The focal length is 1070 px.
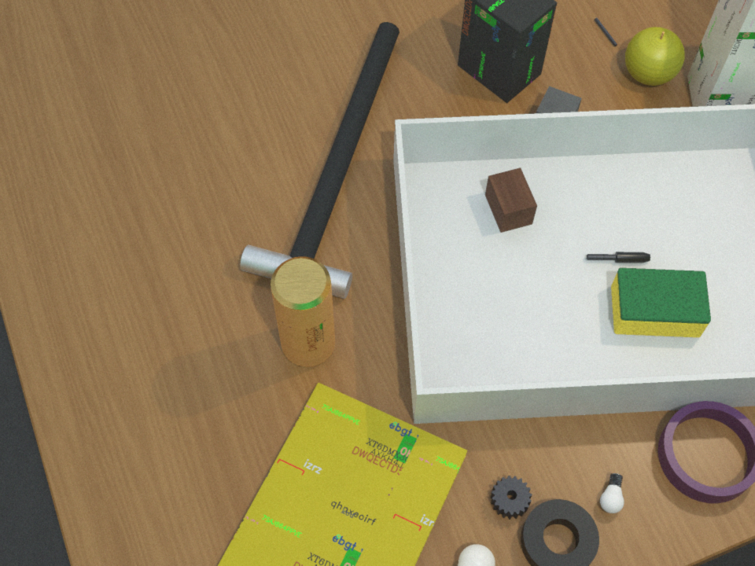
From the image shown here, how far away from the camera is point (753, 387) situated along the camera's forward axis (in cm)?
98.4

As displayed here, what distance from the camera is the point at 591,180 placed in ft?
3.746

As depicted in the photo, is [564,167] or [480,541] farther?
[564,167]

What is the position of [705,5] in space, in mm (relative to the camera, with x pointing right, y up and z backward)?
(387, 327, -1260)

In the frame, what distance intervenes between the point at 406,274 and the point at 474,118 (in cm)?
18.7

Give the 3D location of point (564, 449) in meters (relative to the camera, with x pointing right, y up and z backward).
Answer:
(0.176, -0.157, -1.006)

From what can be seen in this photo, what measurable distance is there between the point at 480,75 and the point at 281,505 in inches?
20.78

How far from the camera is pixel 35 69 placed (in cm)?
121.0

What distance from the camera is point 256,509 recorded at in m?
0.966

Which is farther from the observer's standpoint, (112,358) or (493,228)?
(493,228)

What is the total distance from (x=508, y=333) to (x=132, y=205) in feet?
1.363

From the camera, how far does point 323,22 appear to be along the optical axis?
4.082ft

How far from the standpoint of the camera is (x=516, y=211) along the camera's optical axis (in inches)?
42.56

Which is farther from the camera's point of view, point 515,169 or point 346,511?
point 515,169

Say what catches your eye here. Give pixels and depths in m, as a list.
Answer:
- bulb (613, 494): 0.965 m

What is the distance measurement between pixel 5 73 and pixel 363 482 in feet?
2.057

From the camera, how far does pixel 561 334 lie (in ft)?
3.470

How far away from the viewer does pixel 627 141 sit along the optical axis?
113.7cm
